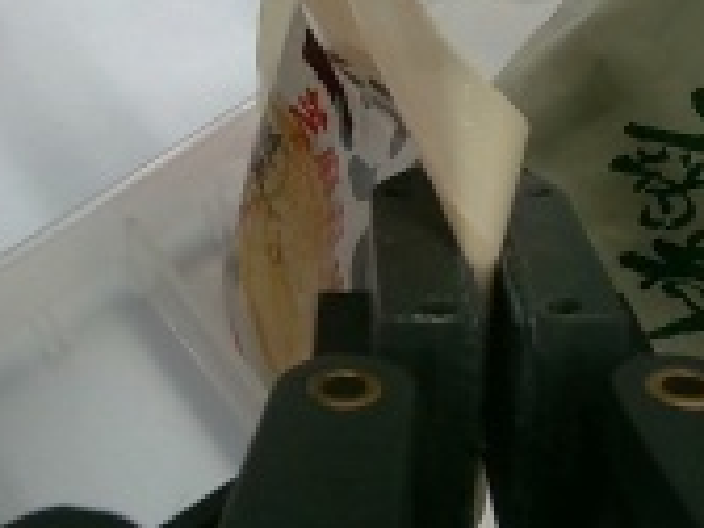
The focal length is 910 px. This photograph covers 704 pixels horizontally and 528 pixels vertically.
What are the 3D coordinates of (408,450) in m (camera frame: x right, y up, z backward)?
(0.004, -0.013, -0.066)

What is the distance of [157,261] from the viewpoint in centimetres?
24.1

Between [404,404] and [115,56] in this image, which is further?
[115,56]

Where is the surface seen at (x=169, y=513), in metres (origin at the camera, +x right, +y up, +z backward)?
(-0.045, -0.061, -0.232)

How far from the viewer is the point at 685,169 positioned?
0.172m

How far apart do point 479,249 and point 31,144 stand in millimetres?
183

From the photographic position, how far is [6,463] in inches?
8.96

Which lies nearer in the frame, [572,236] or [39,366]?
[572,236]

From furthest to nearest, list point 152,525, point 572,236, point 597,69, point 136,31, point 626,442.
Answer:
1. point 136,31
2. point 152,525
3. point 597,69
4. point 572,236
5. point 626,442

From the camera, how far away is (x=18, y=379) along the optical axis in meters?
0.231

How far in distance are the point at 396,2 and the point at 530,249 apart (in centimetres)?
2.8

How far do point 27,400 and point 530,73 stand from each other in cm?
14.5

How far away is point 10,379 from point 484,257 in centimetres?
17.3

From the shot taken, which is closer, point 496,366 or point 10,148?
point 496,366

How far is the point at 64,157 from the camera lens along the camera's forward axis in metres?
0.243

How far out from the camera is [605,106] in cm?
18.0

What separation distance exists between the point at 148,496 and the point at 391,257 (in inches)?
6.41

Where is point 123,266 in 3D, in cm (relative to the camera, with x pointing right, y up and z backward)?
(-5.9, 0.0, -23.9)

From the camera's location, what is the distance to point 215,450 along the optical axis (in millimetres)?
236

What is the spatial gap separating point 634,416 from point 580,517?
17mm

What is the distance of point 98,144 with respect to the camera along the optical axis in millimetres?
245

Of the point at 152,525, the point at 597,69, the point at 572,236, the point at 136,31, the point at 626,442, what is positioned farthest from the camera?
the point at 136,31

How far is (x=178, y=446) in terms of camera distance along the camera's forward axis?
23.5cm
